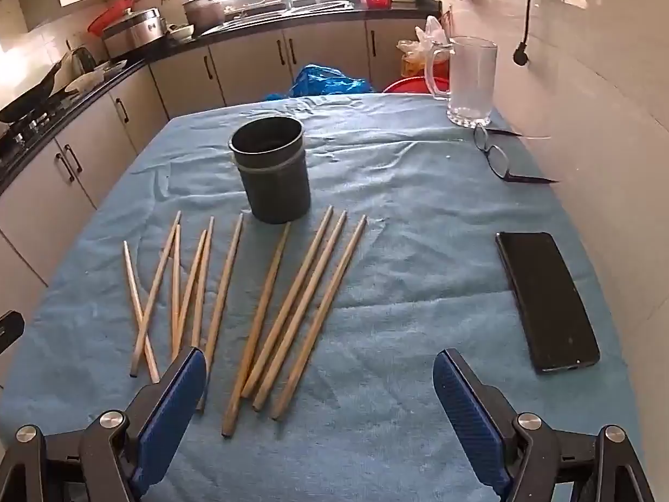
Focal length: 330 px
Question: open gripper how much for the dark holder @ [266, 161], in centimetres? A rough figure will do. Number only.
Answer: 7

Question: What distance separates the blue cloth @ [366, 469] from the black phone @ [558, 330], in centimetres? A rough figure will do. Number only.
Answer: 20

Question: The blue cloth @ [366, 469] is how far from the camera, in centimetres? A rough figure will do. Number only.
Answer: 20

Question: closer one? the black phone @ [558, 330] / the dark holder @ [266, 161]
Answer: black phone

